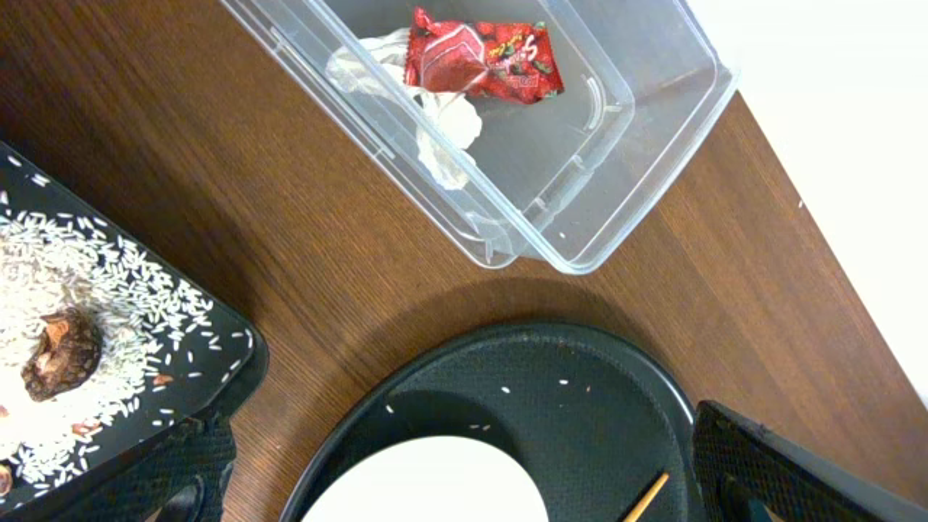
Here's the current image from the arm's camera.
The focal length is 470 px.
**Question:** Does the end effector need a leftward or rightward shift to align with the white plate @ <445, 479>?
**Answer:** Left

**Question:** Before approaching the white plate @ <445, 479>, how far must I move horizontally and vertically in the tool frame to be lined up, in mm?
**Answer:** Left by 14mm; down by 205mm

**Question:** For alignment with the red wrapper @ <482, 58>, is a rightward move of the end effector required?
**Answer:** Yes

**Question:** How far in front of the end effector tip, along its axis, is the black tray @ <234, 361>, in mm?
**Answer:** 151mm

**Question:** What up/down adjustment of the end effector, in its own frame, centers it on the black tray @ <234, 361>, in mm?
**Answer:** Down by 102mm

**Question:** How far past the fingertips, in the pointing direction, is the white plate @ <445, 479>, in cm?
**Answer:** 15.4cm

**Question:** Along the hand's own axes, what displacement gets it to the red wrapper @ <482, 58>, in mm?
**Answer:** Right by 10mm; up by 57mm; forward by 259mm

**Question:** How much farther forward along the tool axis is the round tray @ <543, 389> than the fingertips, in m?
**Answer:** 0.208m

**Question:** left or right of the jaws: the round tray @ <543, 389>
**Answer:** Right

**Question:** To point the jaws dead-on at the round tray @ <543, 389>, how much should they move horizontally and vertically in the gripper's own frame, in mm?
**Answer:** Right by 58mm; down by 171mm

